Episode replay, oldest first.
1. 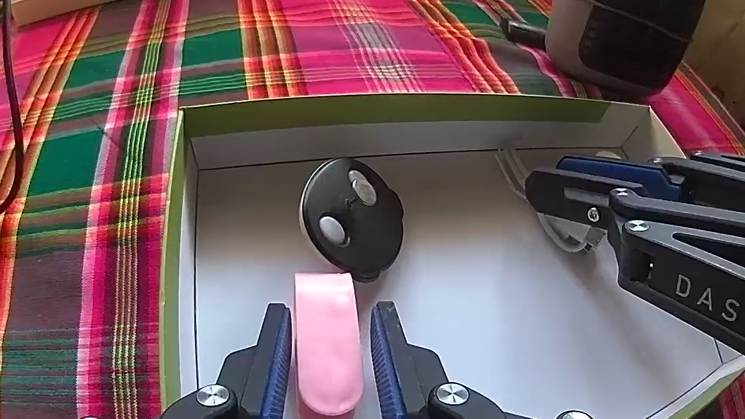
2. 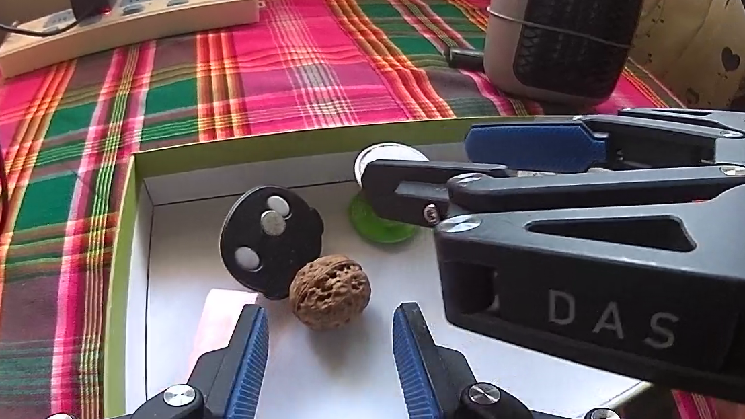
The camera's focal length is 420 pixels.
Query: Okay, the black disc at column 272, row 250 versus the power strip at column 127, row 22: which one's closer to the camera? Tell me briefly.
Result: Should be the black disc.
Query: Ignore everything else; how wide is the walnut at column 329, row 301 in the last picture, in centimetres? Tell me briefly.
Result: About 3.0 centimetres.
